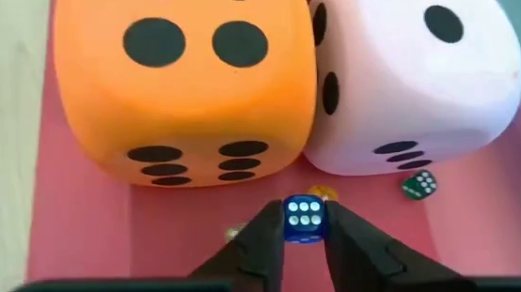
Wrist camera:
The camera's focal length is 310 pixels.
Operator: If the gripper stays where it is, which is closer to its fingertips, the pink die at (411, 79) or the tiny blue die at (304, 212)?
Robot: tiny blue die
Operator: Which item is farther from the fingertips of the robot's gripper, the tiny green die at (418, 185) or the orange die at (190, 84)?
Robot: tiny green die
